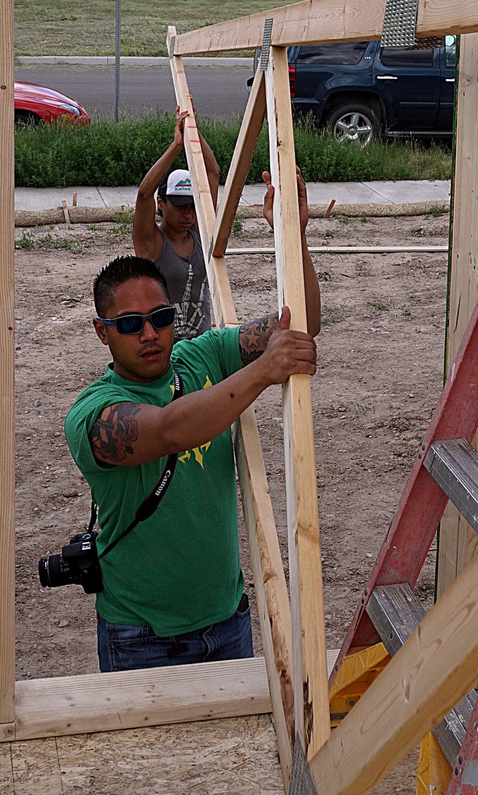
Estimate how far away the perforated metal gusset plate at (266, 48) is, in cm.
243.4
